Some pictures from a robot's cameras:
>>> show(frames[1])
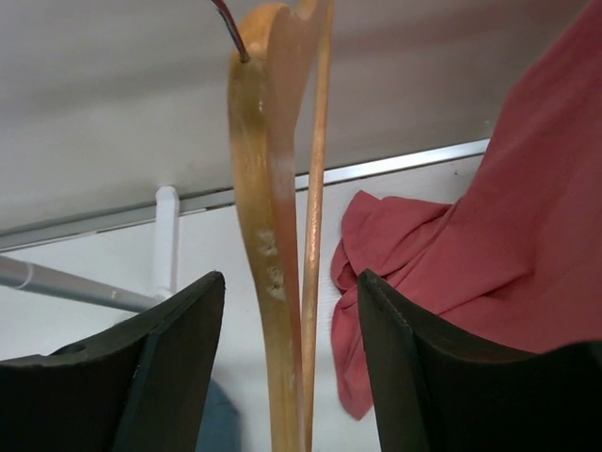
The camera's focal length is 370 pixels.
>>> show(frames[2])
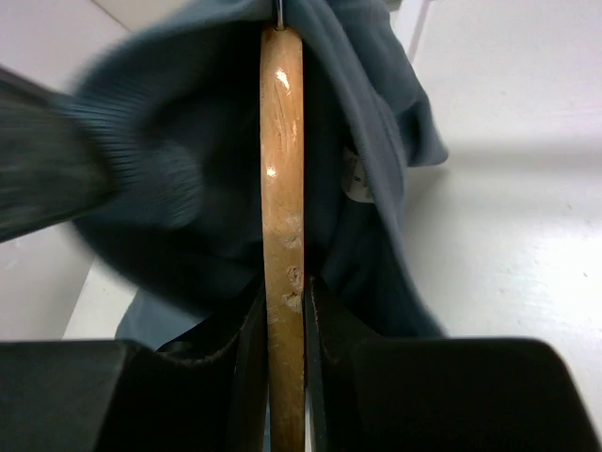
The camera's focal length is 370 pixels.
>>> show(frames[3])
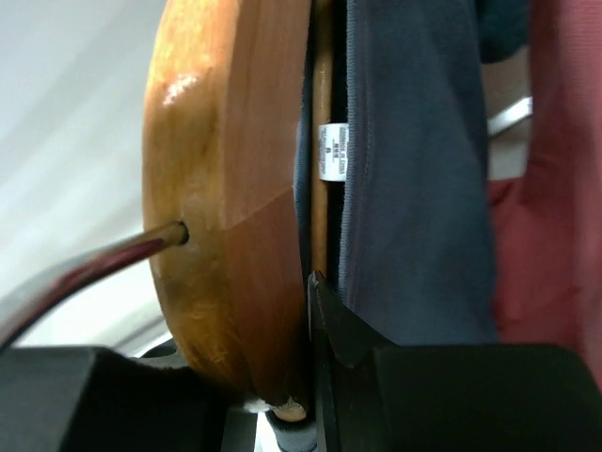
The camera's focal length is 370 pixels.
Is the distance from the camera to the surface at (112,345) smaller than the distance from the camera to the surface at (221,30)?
No.
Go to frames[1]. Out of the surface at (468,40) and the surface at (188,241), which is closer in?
The surface at (468,40).
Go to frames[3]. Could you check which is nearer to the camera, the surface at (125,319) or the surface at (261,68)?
The surface at (261,68).
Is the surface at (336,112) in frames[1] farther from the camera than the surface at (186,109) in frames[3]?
Yes.
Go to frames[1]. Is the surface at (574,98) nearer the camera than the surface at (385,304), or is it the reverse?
The surface at (385,304).
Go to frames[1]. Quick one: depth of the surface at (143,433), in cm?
~7.5 cm.
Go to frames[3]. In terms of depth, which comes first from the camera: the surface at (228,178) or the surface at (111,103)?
The surface at (228,178).
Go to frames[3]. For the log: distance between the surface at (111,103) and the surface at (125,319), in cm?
~49.2 cm.
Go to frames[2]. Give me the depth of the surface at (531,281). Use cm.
~30.3 cm.
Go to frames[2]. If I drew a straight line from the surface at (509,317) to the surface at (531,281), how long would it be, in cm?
~3.5 cm.
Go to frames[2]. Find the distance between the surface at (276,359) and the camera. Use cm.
~11.1 cm.
